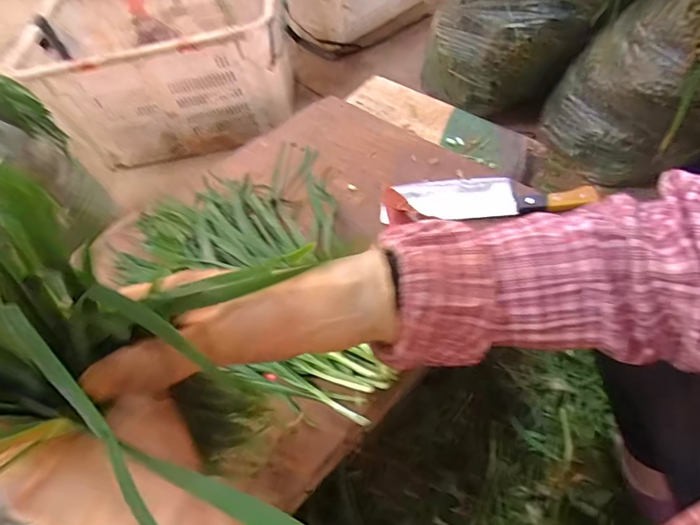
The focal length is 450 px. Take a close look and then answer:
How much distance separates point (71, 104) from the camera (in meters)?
1.17

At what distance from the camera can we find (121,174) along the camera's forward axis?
1.34 metres

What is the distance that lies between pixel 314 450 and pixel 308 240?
0.26 meters

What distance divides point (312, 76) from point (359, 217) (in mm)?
966

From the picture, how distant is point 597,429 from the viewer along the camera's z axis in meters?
0.66

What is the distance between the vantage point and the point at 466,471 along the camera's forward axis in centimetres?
62.0

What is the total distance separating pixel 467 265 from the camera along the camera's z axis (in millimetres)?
273

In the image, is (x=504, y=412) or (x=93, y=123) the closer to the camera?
(x=504, y=412)

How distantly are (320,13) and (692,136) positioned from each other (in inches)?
43.43

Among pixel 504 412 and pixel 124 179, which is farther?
pixel 124 179

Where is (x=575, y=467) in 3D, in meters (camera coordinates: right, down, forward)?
(0.313, 0.283, 0.618)

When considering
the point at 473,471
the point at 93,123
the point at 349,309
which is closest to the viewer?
the point at 349,309

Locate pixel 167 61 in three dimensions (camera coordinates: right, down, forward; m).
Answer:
(-0.422, -0.466, 1.054)

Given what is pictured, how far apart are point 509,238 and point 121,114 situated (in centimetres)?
124.8

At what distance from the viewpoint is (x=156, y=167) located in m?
1.34

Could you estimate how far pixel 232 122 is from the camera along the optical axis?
4.120 feet

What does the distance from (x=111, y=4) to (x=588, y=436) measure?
161.0cm

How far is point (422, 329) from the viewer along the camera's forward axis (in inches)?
10.73

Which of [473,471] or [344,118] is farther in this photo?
[344,118]

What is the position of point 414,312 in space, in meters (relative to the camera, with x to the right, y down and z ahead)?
(0.039, 0.030, 0.269)

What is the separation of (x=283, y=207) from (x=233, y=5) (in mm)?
1042

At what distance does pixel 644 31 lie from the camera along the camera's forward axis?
0.75m

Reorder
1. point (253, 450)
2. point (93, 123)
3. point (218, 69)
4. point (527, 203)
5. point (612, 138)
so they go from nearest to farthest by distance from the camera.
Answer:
point (253, 450) < point (527, 203) < point (612, 138) < point (218, 69) < point (93, 123)
